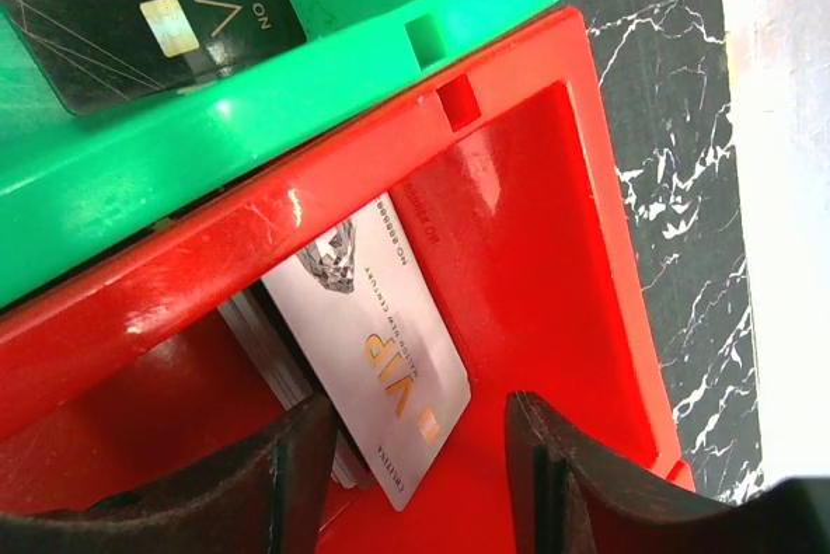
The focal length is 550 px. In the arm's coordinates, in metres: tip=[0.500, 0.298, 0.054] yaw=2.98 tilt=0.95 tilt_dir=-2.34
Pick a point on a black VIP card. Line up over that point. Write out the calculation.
Black VIP card: at (107, 52)
Spot straight below the gripper: (390, 391)
Gap right in the picture ≈ -0.064 m
Gap up in the picture ≈ 0.081 m
Picture right, in the arm's axes = (cos(yaw), sin(yaw)) = (cos(2.98), sin(2.98)) = (-0.987, 0.161)
Picture up, in the arm's axes = (-sin(yaw), cos(yaw)) = (-0.161, -0.987)
Move = gap right · picture right + gap up · picture up = -0.064 · (-0.987, 0.161) + 0.081 · (-0.161, -0.987) = (0.050, -0.090) m
Goal = tip + move = (0.500, 0.298) + (0.050, -0.090) = (0.550, 0.208) m
Length of the move = √(0.050² + (-0.090)²) = 0.103 m
Lined up before the move (within 0.02 m)? 0.103 ≥ 0.02, so no
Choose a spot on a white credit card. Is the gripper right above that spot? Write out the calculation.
White credit card: at (354, 299)
Spot straight below the gripper: (390, 391)
Gap right in the picture ≈ -0.013 m
Gap up in the picture ≈ 0.027 m
Picture right, in the arm's axes = (cos(yaw), sin(yaw)) = (cos(2.98), sin(2.98)) = (-0.987, 0.161)
Picture up, in the arm's axes = (-sin(yaw), cos(yaw)) = (-0.161, -0.987)
Move = gap right · picture right + gap up · picture up = -0.013 · (-0.987, 0.161) + 0.027 · (-0.161, -0.987) = (0.008, -0.029) m
Goal = tip + move = (0.500, 0.298) + (0.008, -0.029) = (0.508, 0.269) m
Length of the move = √(0.008² + (-0.029)²) = 0.030 m
Lined up (within 0.02 m)? 0.030 ≥ 0.02, so no
